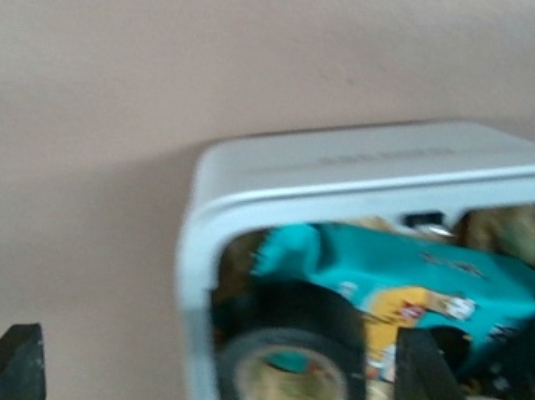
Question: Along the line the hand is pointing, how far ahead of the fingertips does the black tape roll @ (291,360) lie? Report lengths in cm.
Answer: 1.5cm

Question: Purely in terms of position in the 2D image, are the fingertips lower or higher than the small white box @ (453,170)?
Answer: Lower

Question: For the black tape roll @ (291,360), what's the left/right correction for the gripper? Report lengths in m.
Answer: Right: 0.021m

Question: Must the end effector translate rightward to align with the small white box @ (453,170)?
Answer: Yep

